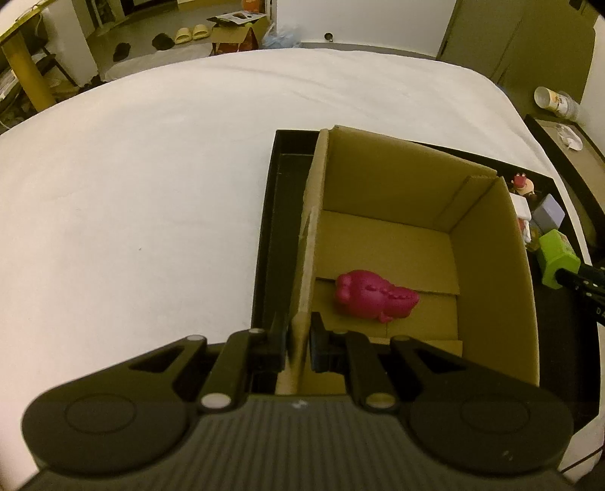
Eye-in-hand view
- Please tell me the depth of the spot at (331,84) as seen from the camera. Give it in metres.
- Estimated at 0.39 metres.
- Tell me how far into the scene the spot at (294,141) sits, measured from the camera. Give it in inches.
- 12 inches.
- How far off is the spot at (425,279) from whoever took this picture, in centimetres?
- 25 centimetres or so.
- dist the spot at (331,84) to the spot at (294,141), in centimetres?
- Somewhere around 17 centimetres.
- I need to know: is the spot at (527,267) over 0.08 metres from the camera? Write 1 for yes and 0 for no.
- 1
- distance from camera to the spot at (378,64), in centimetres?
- Depth: 42 centimetres.
